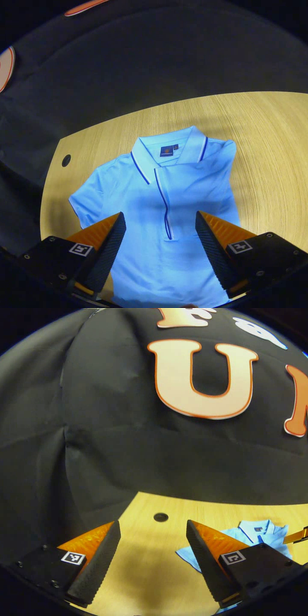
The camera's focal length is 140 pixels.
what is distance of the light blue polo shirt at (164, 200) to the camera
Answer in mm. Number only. 233
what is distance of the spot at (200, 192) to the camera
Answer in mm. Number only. 218
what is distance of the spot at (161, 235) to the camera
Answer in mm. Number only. 201
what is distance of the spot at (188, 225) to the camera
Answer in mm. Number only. 194
